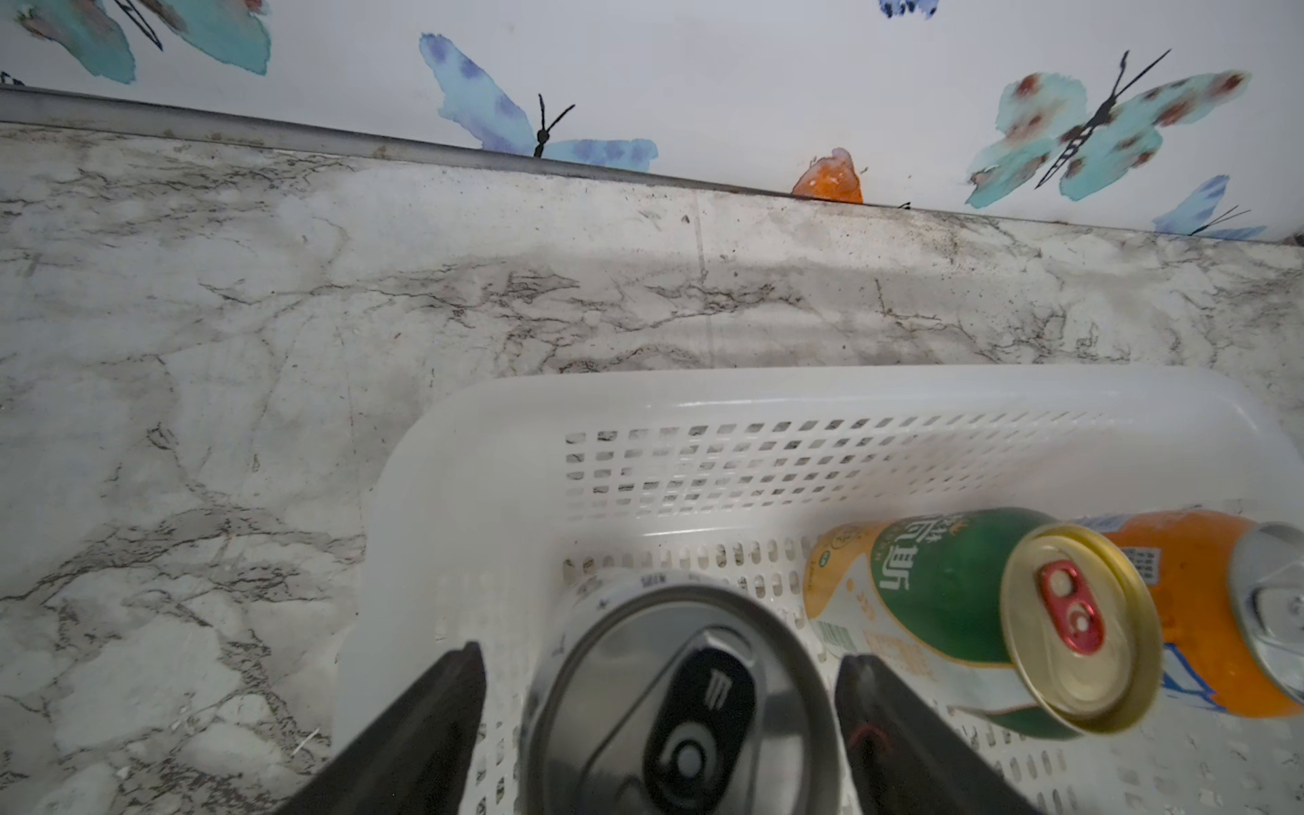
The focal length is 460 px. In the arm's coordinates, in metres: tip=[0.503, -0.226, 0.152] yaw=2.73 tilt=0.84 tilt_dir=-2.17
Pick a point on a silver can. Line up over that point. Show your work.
Silver can: pixel (676, 714)
Where the gripper would land: (658, 674)
Gap right in the picture ≈ -0.001 m
Gap up in the picture ≈ -0.003 m
Picture right, in the arm's axes = (cos(yaw), sin(yaw)) = (cos(2.73), sin(2.73)) = (-0.916, 0.400)
Picture up, in the arm's axes = (-sin(yaw), cos(yaw)) = (-0.400, -0.916)
Move = gap right × picture right + gap up × picture up = -0.001 × (-0.916, 0.400) + (-0.003) × (-0.400, -0.916) = (0.002, 0.002) m
New position = tip + move = (0.503, -0.226) + (0.002, 0.002) = (0.505, -0.224) m
Distance to move = √(0.002² + 0.002²) = 0.003 m
Lined up before the move (within 0.02 m)? 0.003 < 0.02, so yes
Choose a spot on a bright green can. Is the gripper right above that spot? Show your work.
Bright green can: pixel (1002, 606)
Where the gripper would land: (658, 674)
Gap right in the picture ≈ 0.100 m
Gap up in the picture ≈ 0.012 m
Picture right, in the arm's axes = (cos(yaw), sin(yaw)) = (cos(2.73), sin(2.73)) = (-0.916, 0.400)
Picture up, in the arm's axes = (-sin(yaw), cos(yaw)) = (-0.400, -0.916)
Move = gap right × picture right + gap up × picture up = 0.100 × (-0.916, 0.400) + 0.012 × (-0.400, -0.916) = (-0.096, 0.029) m
New position = tip + move = (0.503, -0.226) + (-0.096, 0.029) = (0.407, -0.197) m
Distance to move = √((-0.096)² + 0.029²) = 0.100 m
Lined up (within 0.02 m)? 0.100 ≥ 0.02, so no
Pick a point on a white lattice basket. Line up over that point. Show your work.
White lattice basket: pixel (550, 477)
Where the gripper would land: (658, 674)
Gap right in the picture ≈ -0.026 m
Gap up in the picture ≈ 0.051 m
Picture right, in the arm's axes = (cos(yaw), sin(yaw)) = (cos(2.73), sin(2.73)) = (-0.916, 0.400)
Picture up, in the arm's axes = (-sin(yaw), cos(yaw)) = (-0.400, -0.916)
Move = gap right × picture right + gap up × picture up = -0.026 × (-0.916, 0.400) + 0.051 × (-0.400, -0.916) = (0.003, -0.057) m
New position = tip + move = (0.503, -0.226) + (0.003, -0.057) = (0.506, -0.283) m
Distance to move = √(0.003² + (-0.057)²) = 0.057 m
Lined up before the move (within 0.02 m)? 0.057 ≥ 0.02, so no
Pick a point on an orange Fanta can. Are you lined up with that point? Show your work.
Orange Fanta can: pixel (1188, 553)
Where the gripper would land: (658, 674)
Gap right in the picture ≈ 0.186 m
Gap up in the picture ≈ 0.027 m
Picture right, in the arm's axes = (cos(yaw), sin(yaw)) = (cos(2.73), sin(2.73)) = (-0.916, 0.400)
Picture up, in the arm's axes = (-sin(yaw), cos(yaw)) = (-0.400, -0.916)
Move = gap right × picture right + gap up × picture up = 0.186 × (-0.916, 0.400) + 0.027 × (-0.400, -0.916) = (-0.181, 0.050) m
New position = tip + move = (0.503, -0.226) + (-0.181, 0.050) = (0.322, -0.176) m
Distance to move = √((-0.181)² + 0.050²) = 0.188 m
Lined up (within 0.02 m)? 0.188 ≥ 0.02, so no
